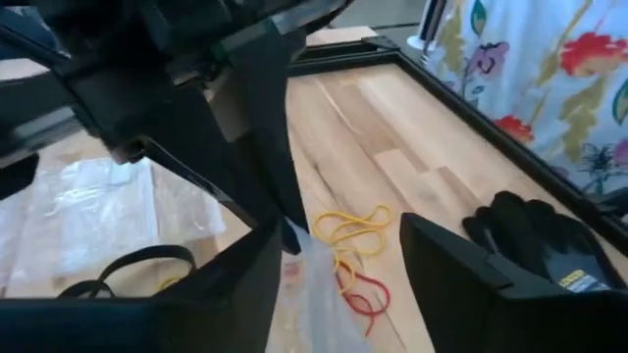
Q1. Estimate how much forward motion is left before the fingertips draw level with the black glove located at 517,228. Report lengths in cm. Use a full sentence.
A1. Looking down the gripper's axis, the fingertips are behind the black glove located at 517,228 by 19.1 centimetres.

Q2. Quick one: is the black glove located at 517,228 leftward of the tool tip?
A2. No.

